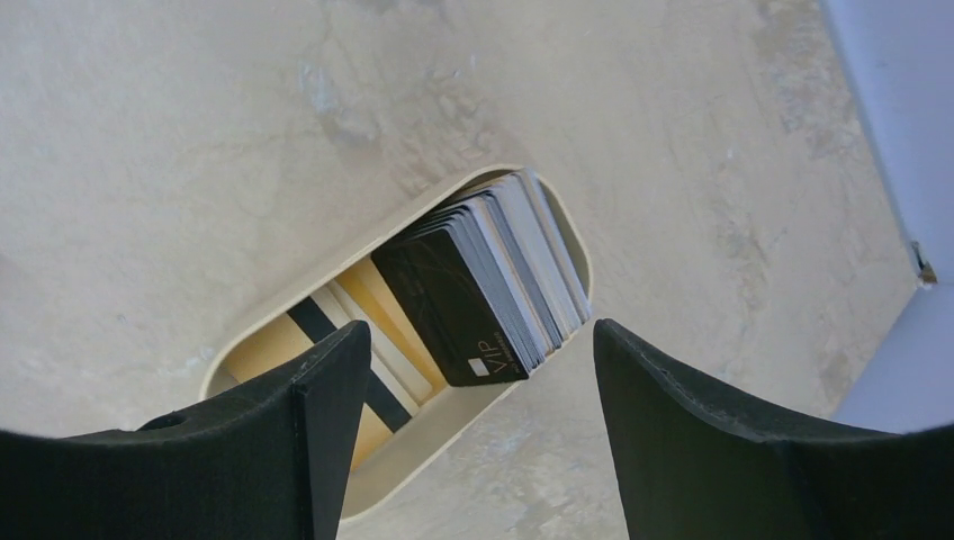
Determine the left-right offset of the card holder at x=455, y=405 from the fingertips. Left 0.015 m
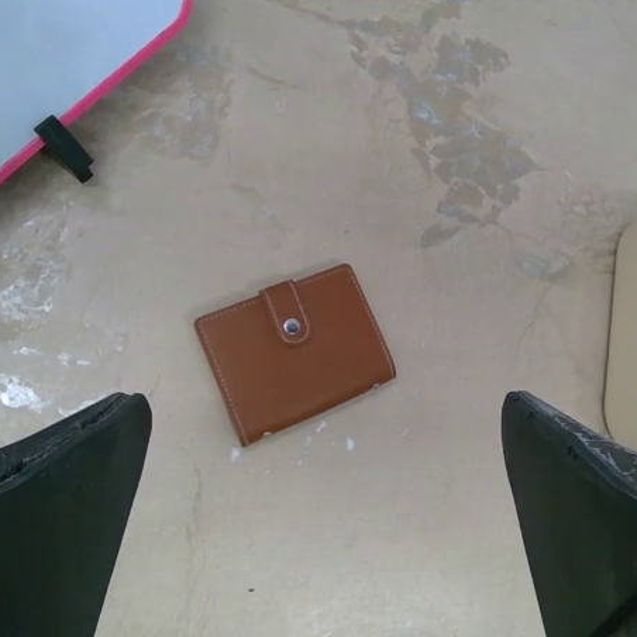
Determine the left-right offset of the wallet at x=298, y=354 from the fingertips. Left 0.026 m
